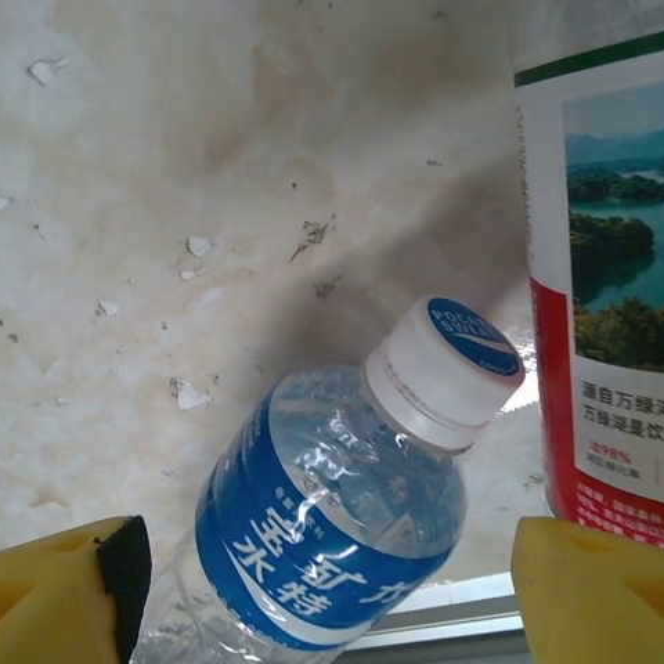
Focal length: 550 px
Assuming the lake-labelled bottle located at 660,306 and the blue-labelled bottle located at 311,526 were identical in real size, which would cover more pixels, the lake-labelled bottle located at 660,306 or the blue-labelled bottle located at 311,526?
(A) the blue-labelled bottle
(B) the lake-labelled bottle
B
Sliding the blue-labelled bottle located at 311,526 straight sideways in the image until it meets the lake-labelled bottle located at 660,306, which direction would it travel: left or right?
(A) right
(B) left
A
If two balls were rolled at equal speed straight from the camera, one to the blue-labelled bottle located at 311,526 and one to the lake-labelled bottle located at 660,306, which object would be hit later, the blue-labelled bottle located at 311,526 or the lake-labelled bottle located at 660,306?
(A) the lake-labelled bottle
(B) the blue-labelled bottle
B
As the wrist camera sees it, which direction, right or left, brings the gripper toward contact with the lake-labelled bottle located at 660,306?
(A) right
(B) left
A
